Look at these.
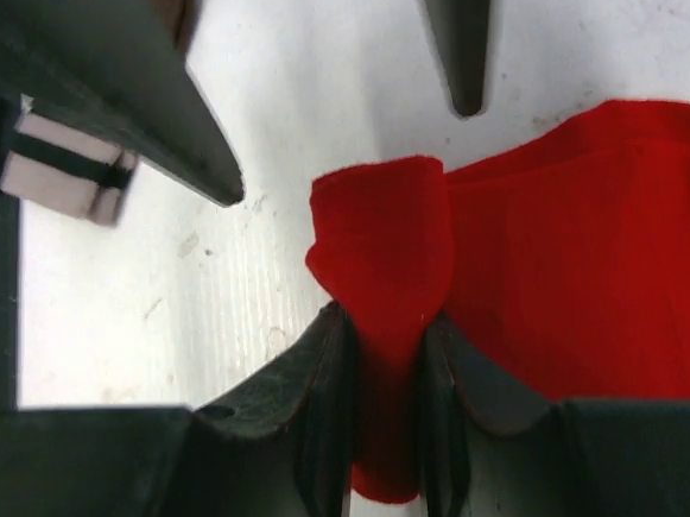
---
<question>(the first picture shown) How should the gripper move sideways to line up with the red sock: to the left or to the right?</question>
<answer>right</answer>
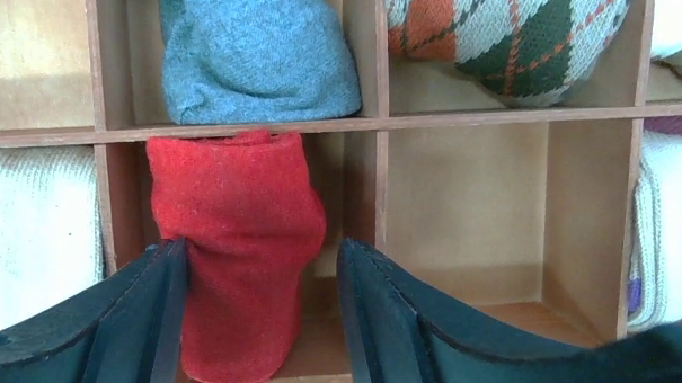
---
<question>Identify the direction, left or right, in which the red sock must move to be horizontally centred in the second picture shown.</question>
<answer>right</answer>
